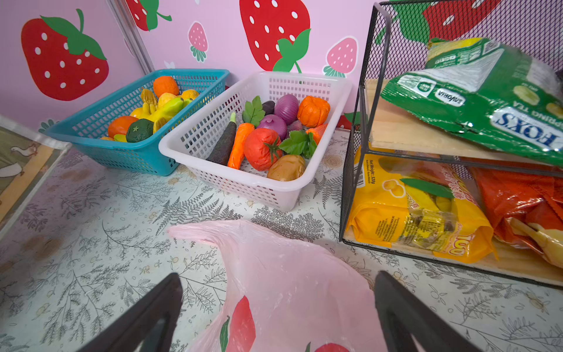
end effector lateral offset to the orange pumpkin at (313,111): 0.09 metres right
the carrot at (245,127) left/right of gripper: left
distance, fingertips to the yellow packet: 0.21 metres
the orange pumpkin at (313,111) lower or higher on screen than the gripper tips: higher
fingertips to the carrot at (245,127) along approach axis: 0.34 metres
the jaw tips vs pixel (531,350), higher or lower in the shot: higher
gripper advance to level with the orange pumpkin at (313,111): 0.39 metres
